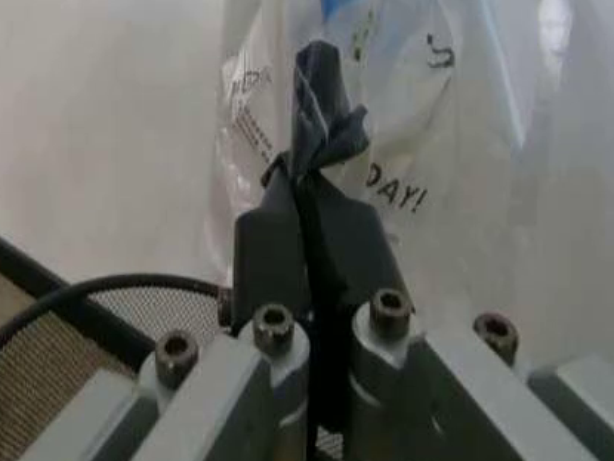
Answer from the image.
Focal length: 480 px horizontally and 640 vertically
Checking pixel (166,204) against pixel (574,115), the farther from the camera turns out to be pixel (166,204).
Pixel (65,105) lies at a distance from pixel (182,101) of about 21.0cm.
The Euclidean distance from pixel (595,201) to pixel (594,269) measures 4.7cm.
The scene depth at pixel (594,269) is 47.2cm.
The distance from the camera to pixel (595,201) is 46.1cm.
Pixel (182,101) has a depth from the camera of 58.8cm.
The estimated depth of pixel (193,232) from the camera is 61.8cm.
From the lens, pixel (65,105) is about 65.9cm away.
